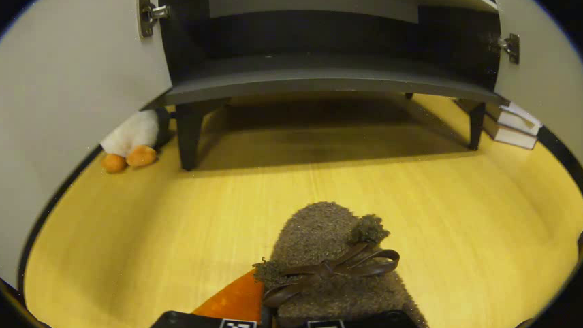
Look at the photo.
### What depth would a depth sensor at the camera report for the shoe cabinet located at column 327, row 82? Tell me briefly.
18.6cm or so.

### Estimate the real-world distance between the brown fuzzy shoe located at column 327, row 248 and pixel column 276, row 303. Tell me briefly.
Around 5.3cm.

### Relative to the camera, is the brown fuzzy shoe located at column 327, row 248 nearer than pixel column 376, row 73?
Yes

